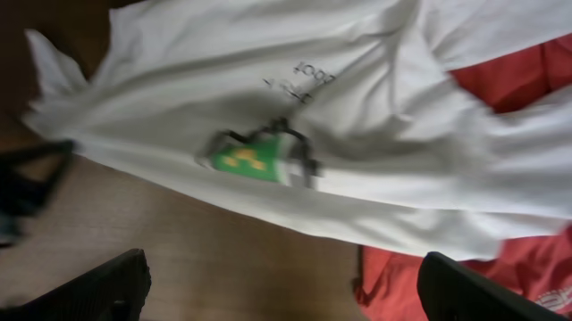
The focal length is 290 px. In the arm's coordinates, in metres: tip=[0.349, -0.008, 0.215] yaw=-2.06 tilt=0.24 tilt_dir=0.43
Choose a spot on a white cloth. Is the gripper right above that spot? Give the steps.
White cloth: at (445, 177)
Going straight down, the gripper lands at: (325, 135)
Gap right in the image ≈ 0.115 m
Gap up in the image ≈ -0.031 m
Image right, in the arm's axes = (cos(yaw), sin(yaw)) = (cos(-2.06), sin(-2.06)) = (-0.470, -0.883)
Image up, in the arm's axes = (-sin(yaw), cos(yaw)) = (0.883, -0.470)
Move = gap right · image right + gap up · image up = 0.115 · (-0.470, -0.883) + (-0.031) · (0.883, -0.470) = (-0.081, -0.087) m
Target = tip + move = (0.349, -0.008) + (-0.081, -0.087) = (0.268, -0.095) m
Distance to move = √((-0.081)² + (-0.087)²) = 0.119 m
Lined up (within 0.02 m)? 0.119 ≥ 0.02, so no
